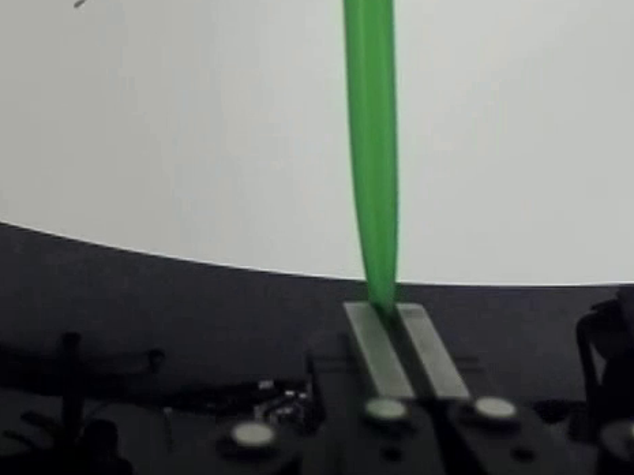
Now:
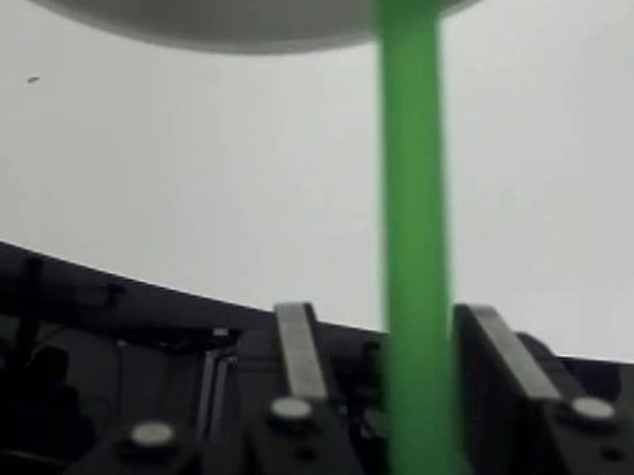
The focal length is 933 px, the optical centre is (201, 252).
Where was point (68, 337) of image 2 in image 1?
[114, 410]
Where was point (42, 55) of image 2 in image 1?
out of view
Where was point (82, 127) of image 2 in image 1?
[133, 62]
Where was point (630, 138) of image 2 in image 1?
out of view
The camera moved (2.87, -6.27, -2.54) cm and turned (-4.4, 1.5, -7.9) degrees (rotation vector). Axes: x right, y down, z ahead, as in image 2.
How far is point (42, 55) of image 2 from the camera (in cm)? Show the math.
In image 1: out of view, so can't triangulate
Depth ≈ 37.5 cm
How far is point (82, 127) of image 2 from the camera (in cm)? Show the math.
In image 1: (133, 62)
Lens distortion: small
Corrected for the turn = (133, 62) rotated by (4.4, -1.5, 7.9) degrees = (139, -24)
Disparity in y = -24 − 127 = -151 px
Pixels from centre = -24 − 252 = -276 px
Depth = (focal length × move down − pixels from centre × move ahead) ÷ disparity = (933 × (-6.27) − (-276) × (-2.54)) ÷ (-151) = (-5849.91 − 701.04) ÷ (-151) = -6550.95 ÷ (-151) = 43.4 cm
